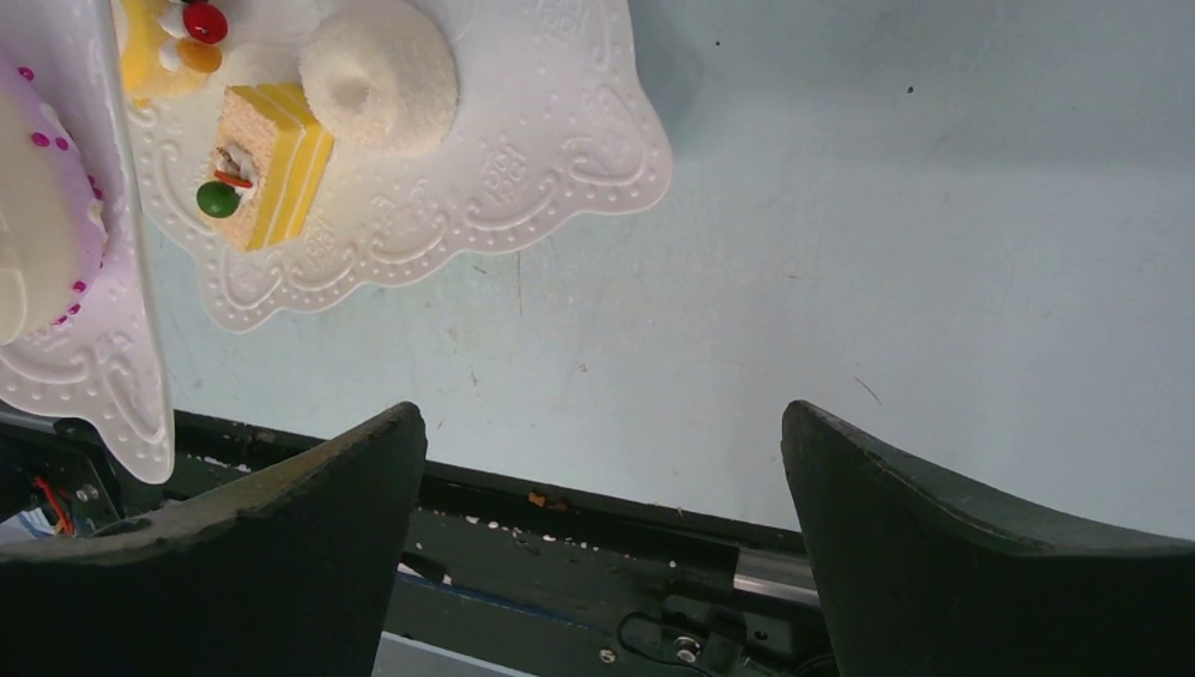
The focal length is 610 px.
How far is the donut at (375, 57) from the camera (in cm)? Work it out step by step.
Real size ≈ 5.5 cm
Edges: (302, 78), (455, 78)
Size in the image = 455 - 302 = 153 px
Distance from the camera = focal length · real size / size in the image = 610 · 5.5 / 153 = 21.9 cm
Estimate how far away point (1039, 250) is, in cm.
20.0
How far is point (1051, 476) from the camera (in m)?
0.232
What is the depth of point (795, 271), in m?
0.228
